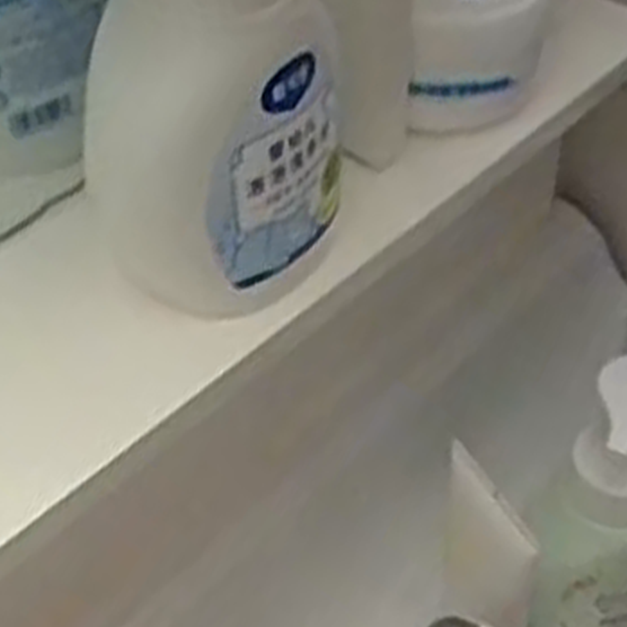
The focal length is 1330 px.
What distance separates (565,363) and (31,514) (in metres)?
0.46

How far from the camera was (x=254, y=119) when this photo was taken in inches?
14.19

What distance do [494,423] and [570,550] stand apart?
13.0 centimetres

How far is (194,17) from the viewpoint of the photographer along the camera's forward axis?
1.116ft

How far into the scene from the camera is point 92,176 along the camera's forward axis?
385mm

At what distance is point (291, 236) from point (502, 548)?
0.689 feet

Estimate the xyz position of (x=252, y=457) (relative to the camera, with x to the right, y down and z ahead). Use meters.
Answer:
(-0.030, 0.071, 0.662)

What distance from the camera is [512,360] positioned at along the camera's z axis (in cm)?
74.3

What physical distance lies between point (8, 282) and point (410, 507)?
34.3 centimetres

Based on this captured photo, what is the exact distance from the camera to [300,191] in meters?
0.39

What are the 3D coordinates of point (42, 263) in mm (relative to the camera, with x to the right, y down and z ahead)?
(-78, -15, 389)

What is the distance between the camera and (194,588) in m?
0.64

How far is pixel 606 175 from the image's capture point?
0.77 meters

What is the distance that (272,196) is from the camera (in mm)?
382

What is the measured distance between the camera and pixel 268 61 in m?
0.35

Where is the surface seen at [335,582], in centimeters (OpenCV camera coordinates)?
(1.1, 13.4, 66.7)
